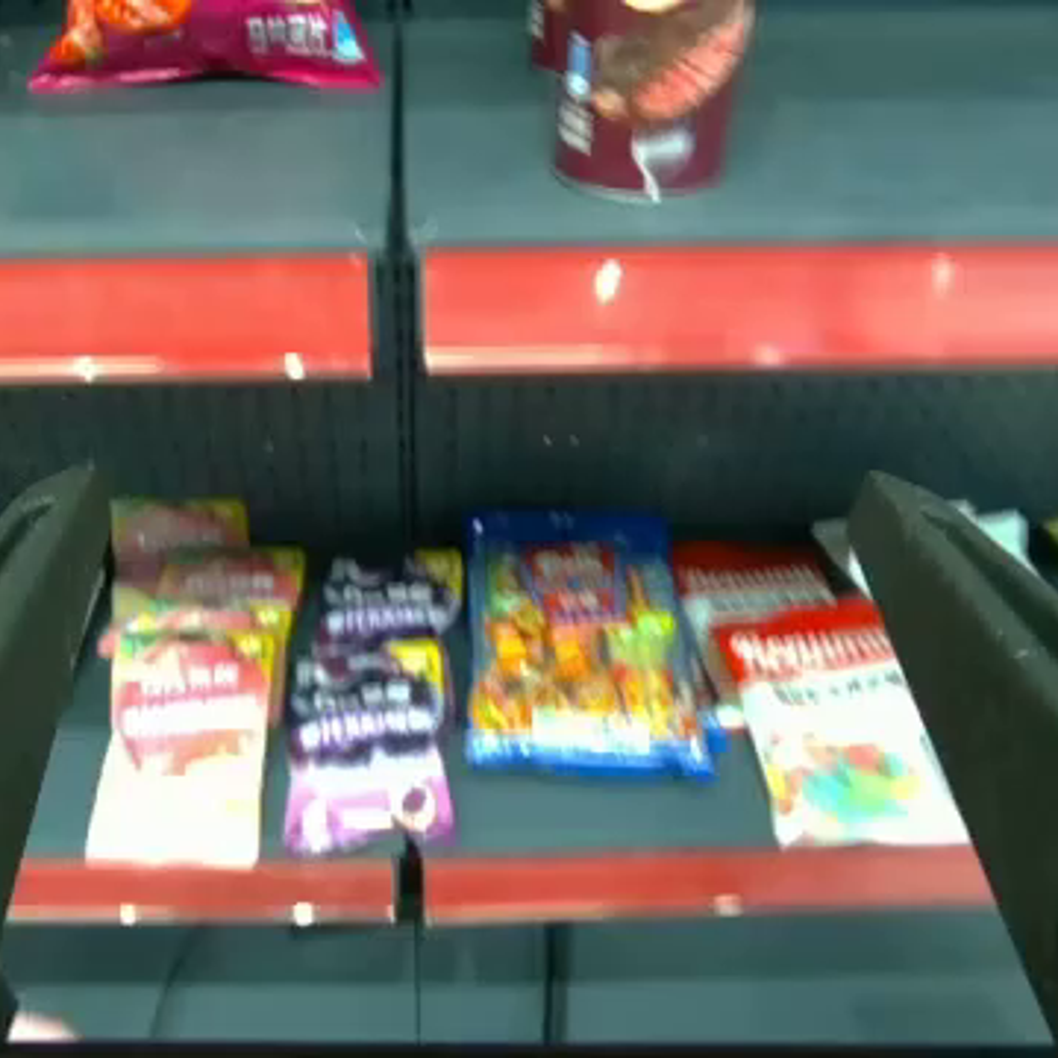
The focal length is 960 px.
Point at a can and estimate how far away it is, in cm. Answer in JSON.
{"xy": [653, 48], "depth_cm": 32.0}
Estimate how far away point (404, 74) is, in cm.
47.6
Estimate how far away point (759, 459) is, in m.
0.775
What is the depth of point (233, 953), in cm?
96.1
